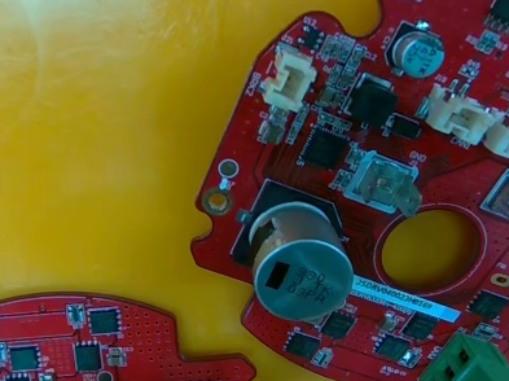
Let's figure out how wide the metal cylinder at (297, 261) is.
Maybe 1.5 centimetres.

